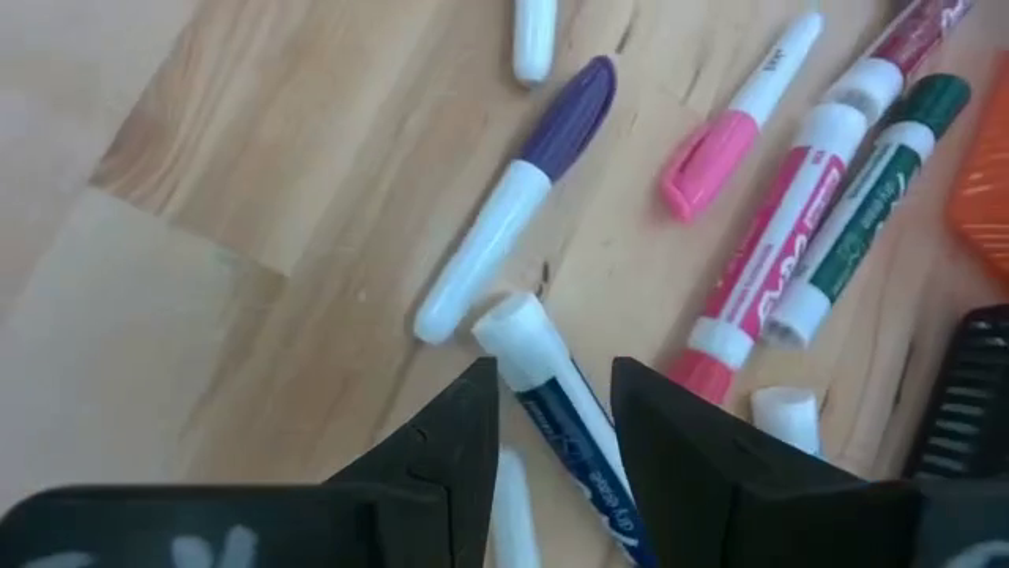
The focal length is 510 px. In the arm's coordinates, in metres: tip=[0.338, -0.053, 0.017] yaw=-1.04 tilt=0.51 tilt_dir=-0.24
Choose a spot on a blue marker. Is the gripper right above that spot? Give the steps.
Blue marker: at (516, 333)
Going straight down, the gripper lands at: (529, 363)
Offset right in the image ~ -0.004 m
Offset up in the image ~ 0.007 m
Image right, in the arm's axes = (cos(yaw), sin(yaw)) = (cos(-1.04), sin(-1.04)) = (0.506, -0.862)
Image up, in the arm's axes = (-sin(yaw), cos(yaw)) = (0.862, 0.506)
Move = offset right * image right + offset up * image up = -0.004 * (0.506, -0.862) + 0.007 * (0.862, 0.506) = (0.004, 0.007) m
New position = tip + move = (0.338, -0.053) + (0.004, 0.007) = (0.342, -0.046) m
Distance to move = sqrt(0.004**2 + 0.007**2) = 0.008 m
Lined up (within 0.02 m)? 0.008 < 0.02, so yes
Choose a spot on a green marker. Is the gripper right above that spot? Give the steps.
Green marker: at (926, 112)
Going straight down, the gripper lands at: (529, 363)
Offset right in the image ~ 0.151 m
Offset up in the image ~ 0.079 m
Image right, in the arm's axes = (cos(yaw), sin(yaw)) = (cos(-1.04), sin(-1.04)) = (0.506, -0.862)
Image up, in the arm's axes = (-sin(yaw), cos(yaw)) = (0.862, 0.506)
Move = offset right * image right + offset up * image up = 0.151 * (0.506, -0.862) + 0.079 * (0.862, 0.506) = (0.145, -0.090) m
New position = tip + move = (0.338, -0.053) + (0.145, -0.090) = (0.483, -0.143) m
Distance to move = sqrt(0.145**2 + (-0.090)**2) = 0.171 m
Lined up (within 0.02 m)? 0.171 >= 0.02, so no
